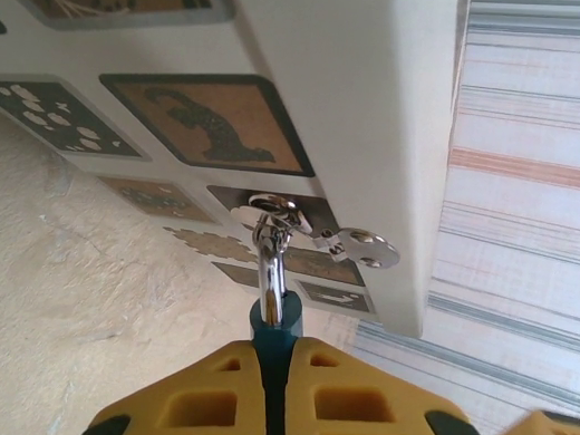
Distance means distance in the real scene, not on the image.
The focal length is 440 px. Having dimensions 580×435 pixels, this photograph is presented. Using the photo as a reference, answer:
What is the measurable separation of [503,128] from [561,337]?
312 mm

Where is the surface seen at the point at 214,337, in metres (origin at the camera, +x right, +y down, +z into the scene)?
(-0.042, 0.066, 0.240)

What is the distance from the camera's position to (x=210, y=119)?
6.9 cm

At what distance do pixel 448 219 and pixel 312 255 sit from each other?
62.0cm

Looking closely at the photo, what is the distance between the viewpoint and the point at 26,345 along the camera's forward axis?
12.9 cm

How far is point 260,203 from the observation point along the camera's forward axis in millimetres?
95

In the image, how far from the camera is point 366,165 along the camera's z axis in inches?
2.62

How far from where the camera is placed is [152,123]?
7.7 centimetres

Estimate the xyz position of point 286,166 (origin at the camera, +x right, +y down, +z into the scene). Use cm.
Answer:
(-0.1, -0.9, 7.5)

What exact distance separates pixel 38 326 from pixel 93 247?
0.029 meters

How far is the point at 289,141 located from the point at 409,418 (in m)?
0.044

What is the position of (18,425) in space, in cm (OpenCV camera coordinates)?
(-8.5, 6.5, 13.3)

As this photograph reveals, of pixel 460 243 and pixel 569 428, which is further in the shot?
pixel 460 243

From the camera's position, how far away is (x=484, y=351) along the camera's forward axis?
2.101 ft

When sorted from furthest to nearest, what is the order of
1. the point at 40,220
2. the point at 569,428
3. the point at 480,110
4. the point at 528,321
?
the point at 480,110
the point at 528,321
the point at 569,428
the point at 40,220

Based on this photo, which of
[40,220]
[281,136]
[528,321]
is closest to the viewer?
[281,136]

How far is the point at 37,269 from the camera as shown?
0.413 ft

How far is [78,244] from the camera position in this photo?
0.451 feet

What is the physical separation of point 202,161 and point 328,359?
0.045 meters

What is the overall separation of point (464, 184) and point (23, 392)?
66.6 cm

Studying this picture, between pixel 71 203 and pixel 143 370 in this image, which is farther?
pixel 143 370

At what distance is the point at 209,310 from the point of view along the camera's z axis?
0.227 m
